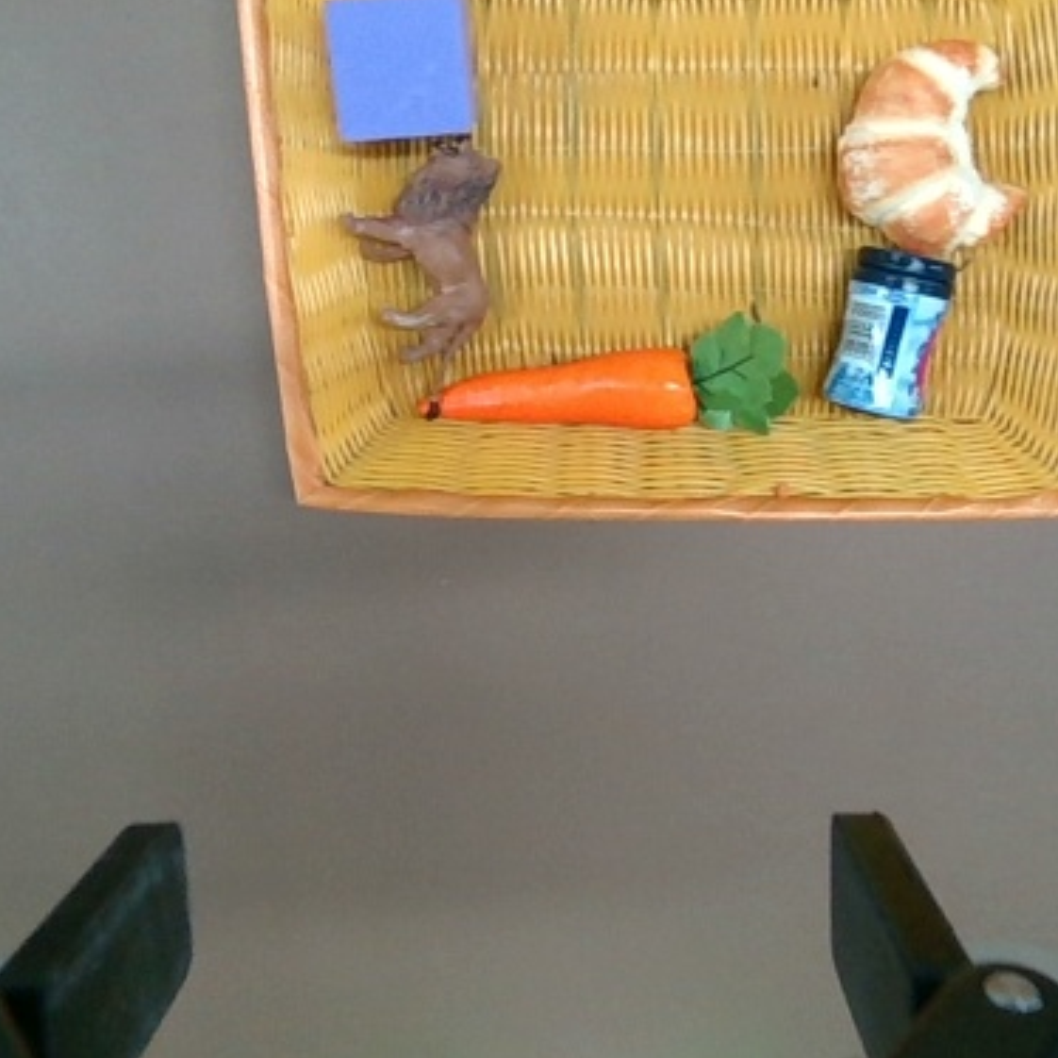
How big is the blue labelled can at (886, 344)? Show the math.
Real size ~ 7.5 cm
Endpoints: (870, 410), (908, 257)
Size in the image = sqrt((908 - 870)**2 + (410 - 257)**2) = 158 px
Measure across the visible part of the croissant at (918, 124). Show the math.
Real size ~ 9.5 cm
Endpoints: (904, 52), (945, 254)
Size in the image = sqrt((945 - 904)**2 + (254 - 52)**2) = 206 px
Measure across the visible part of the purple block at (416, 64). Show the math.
Real size ~ 6.1 cm
Endpoints: (332, 71), (470, 60)
Size in the image = sqrt((470 - 332)**2 + (71 - 60)**2) = 138 px
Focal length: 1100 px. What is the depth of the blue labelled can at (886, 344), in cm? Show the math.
Distance from the camera = focal length * real size / size in the image = 1100 * 7.5 / 158 = 52.2 cm
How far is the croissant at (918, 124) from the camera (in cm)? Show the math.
Distance from the camera = focal length * real size / size in the image = 1100 * 9.5 / 206 = 50.7 cm
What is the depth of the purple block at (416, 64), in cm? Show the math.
Distance from the camera = focal length * real size / size in the image = 1100 * 6.1 / 138 = 48.6 cm
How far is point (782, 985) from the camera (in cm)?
64.5
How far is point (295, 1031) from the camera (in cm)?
66.7
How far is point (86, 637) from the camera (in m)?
0.620
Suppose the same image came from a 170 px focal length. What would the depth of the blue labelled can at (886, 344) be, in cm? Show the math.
Distance from the camera = focal length * real size / size in the image = 170 * 7.5 / 158 = 8.1 cm
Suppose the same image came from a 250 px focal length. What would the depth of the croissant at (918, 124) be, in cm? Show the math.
Distance from the camera = focal length * real size / size in the image = 250 * 9.5 / 206 = 11.5 cm
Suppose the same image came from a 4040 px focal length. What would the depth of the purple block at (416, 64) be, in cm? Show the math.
Distance from the camera = focal length * real size / size in the image = 4040 * 6.1 / 138 = 178.6 cm
